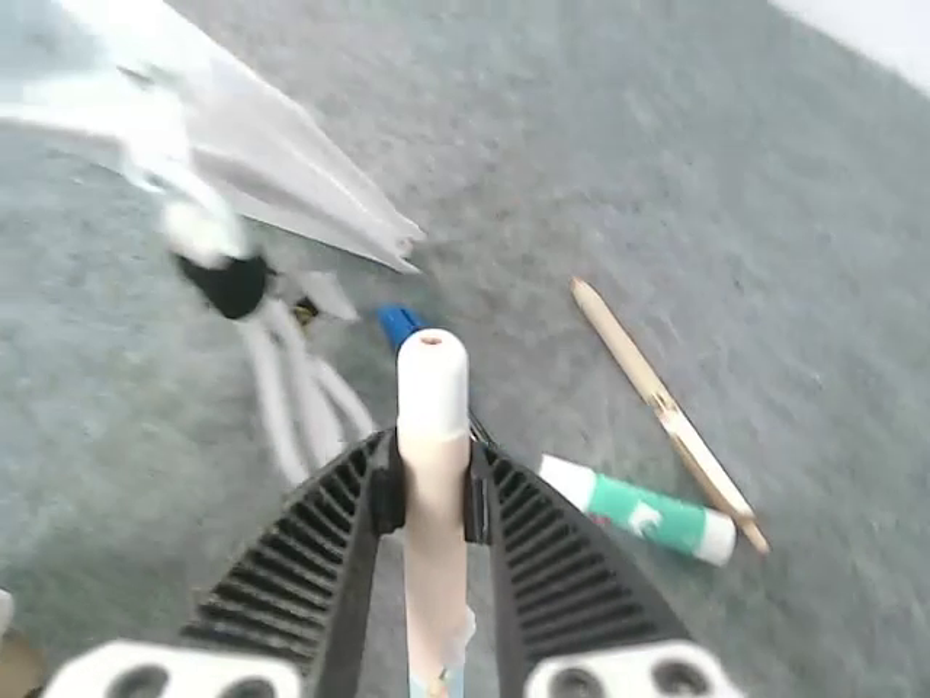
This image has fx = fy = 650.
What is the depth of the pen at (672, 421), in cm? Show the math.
Actual span: about 14.9 cm
Endpoints: (572, 280), (765, 553)
Span in the image = sqrt((765 - 572)^2 + (553 - 280)^2) = 334 px
Depth = focal length * actual span / span in the image = 650 * 14.9 / 334 = 29.0 cm
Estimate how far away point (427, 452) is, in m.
0.12
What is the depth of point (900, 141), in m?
0.37
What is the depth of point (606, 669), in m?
0.07
